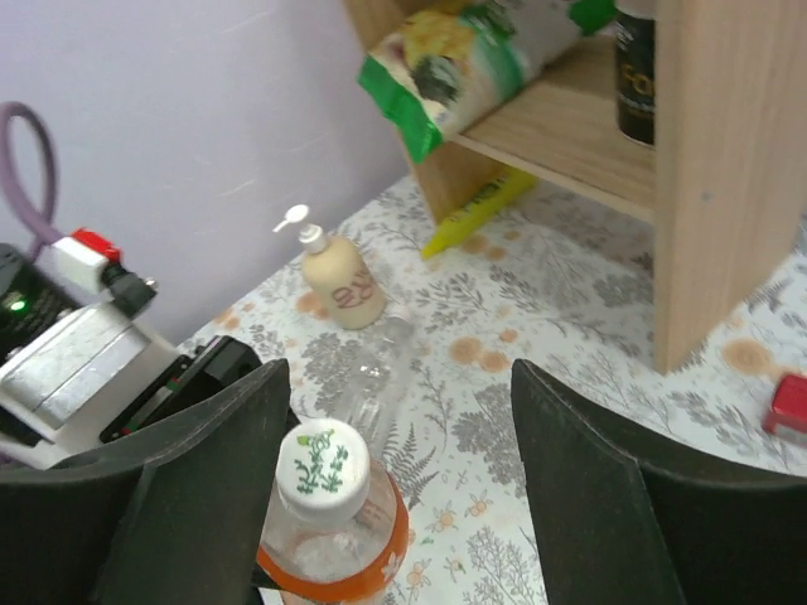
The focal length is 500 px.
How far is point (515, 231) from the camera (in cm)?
70.0
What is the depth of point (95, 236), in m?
0.19
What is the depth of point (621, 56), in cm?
36.8
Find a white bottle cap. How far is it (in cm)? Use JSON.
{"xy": [323, 463], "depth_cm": 15.3}
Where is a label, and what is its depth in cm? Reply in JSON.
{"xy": [634, 32], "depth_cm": 34.2}
